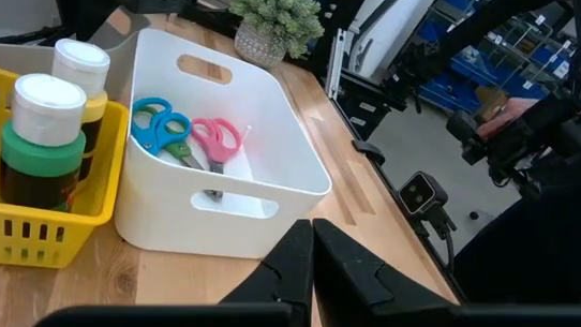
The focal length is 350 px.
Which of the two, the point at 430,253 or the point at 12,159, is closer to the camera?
the point at 12,159

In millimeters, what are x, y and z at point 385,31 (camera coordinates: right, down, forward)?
(1056, -1466, 3931)

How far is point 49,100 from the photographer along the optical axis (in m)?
0.147

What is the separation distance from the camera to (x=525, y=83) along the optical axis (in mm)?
4841

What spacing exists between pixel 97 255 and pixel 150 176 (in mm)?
70

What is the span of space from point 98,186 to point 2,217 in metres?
0.075

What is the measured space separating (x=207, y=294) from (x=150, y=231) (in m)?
0.057

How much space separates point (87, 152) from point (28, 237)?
67mm

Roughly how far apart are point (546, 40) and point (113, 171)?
5902 millimetres

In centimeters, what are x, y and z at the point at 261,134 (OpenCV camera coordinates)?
(-3.1, -3.0, 36.2)

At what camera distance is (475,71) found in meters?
4.854

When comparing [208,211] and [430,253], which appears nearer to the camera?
[208,211]

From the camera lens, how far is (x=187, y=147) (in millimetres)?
322

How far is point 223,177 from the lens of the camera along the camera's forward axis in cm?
19.8

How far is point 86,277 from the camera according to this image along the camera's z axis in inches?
7.77

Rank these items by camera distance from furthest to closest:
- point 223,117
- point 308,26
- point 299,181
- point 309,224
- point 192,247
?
point 308,26 > point 223,117 > point 299,181 > point 192,247 > point 309,224

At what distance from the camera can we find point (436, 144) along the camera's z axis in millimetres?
3915

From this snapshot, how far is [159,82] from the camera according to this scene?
1.131 feet

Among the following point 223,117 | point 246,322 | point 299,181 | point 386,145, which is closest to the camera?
point 246,322

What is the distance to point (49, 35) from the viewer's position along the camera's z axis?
35.1cm

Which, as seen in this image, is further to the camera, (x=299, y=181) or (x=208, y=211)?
(x=299, y=181)

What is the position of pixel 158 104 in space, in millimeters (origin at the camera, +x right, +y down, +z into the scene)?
(-135, -60, 353)

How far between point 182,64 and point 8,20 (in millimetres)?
180
